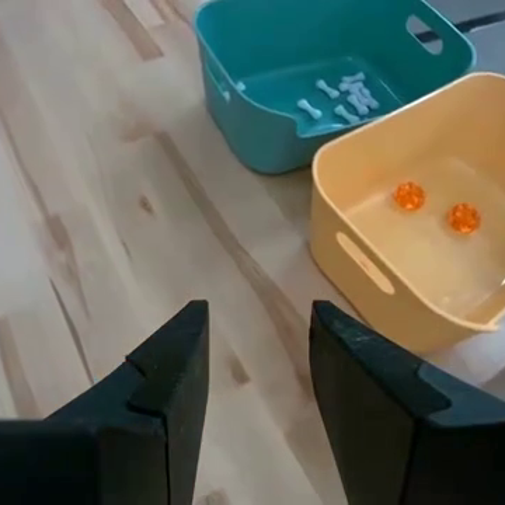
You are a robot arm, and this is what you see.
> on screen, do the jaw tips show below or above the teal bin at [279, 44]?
below
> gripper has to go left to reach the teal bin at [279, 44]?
no
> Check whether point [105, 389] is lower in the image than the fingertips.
yes
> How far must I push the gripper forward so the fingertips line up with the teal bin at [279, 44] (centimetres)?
37.1
